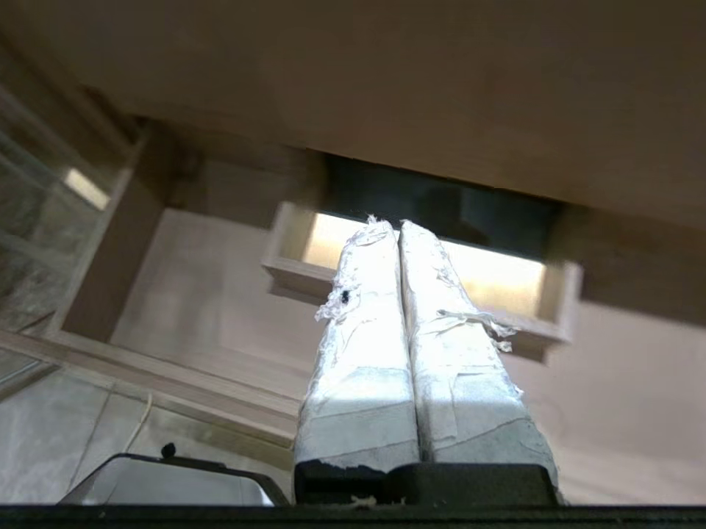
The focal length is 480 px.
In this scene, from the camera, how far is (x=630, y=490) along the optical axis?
610 mm

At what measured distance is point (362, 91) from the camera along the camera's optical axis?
0.472 metres

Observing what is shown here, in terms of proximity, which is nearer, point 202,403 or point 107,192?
point 202,403

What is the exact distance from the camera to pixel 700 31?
311mm

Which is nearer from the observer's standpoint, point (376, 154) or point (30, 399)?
point (376, 154)

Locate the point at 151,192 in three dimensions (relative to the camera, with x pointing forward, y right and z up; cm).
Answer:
(74.9, -31.8, 11.5)

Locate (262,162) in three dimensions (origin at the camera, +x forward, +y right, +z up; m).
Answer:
(0.774, -0.147, 0.167)

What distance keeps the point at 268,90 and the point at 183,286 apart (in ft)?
1.232

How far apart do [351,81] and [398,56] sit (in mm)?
65

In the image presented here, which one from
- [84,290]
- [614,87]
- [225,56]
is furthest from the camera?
[84,290]

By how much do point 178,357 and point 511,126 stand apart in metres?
0.567

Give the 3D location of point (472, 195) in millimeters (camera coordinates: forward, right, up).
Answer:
(801, 202, 118)

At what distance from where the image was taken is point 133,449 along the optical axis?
35.93 inches

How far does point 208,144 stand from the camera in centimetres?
76.1

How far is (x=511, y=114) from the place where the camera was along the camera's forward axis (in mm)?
445

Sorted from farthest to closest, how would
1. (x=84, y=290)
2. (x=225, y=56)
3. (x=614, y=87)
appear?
(x=84, y=290) → (x=225, y=56) → (x=614, y=87)

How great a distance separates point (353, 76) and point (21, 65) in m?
0.447

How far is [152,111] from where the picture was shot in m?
0.640

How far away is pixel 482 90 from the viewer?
423 mm

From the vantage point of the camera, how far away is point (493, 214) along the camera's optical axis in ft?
2.588

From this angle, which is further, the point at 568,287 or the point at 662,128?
the point at 568,287

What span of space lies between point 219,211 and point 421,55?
48.6cm

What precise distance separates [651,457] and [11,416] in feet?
3.721
